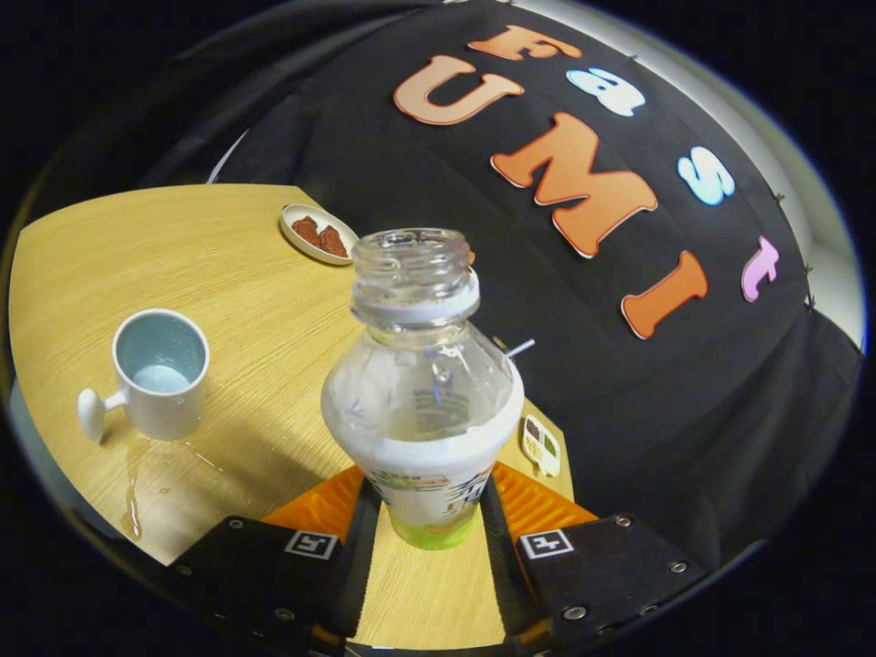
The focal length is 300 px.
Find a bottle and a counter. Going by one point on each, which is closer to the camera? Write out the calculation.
Bottle: pixel (423, 383), depth ≈ 7.8 cm
Counter: pixel (223, 265), depth ≈ 38.4 cm
Compare the depths: 7.8 < 38.4
Closer to the camera: bottle
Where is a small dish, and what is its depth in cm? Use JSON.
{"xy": [318, 234], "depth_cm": 61.6}
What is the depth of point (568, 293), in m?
0.666
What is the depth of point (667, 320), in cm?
61.5
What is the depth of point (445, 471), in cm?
7.7
